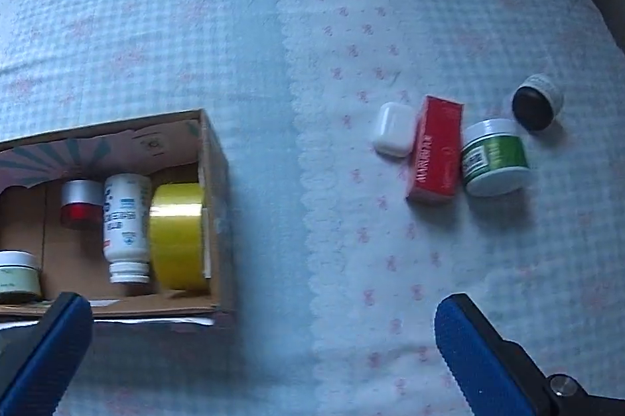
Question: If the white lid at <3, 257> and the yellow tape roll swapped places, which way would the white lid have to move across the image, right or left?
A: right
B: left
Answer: A

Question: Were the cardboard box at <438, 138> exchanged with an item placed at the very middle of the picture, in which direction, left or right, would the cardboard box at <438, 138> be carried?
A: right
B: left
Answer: B

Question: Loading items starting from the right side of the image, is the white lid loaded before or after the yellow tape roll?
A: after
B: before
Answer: A

